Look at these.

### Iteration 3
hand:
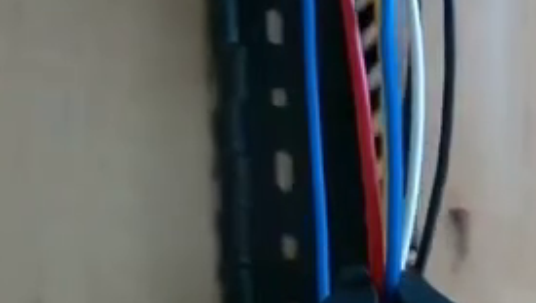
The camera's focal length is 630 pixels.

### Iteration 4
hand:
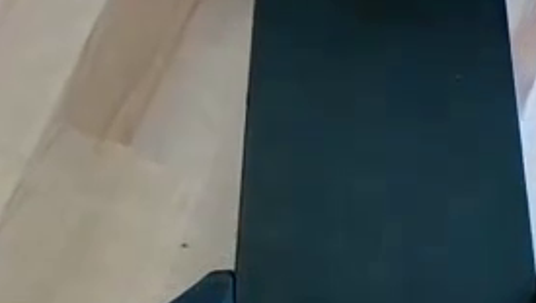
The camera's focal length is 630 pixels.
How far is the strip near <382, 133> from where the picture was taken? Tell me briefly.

The strip near <382, 133> has a depth from the camera of 0.104m.

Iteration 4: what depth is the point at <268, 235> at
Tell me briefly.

The point at <268, 235> lies at roughly 0.098m from the camera.

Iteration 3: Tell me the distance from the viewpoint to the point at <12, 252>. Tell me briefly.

The z-distance from the camera to the point at <12, 252> is 0.189m.

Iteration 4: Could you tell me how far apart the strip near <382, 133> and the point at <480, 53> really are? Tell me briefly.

Taking depth into account, the strip near <382, 133> and the point at <480, 53> are 0.024m apart.

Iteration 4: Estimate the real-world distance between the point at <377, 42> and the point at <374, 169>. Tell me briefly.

Taking depth into account, the point at <377, 42> and the point at <374, 169> are 0.025m apart.

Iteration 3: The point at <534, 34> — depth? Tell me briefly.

The distance from the camera to the point at <534, 34> is 0.231m.

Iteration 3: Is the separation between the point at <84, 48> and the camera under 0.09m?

no

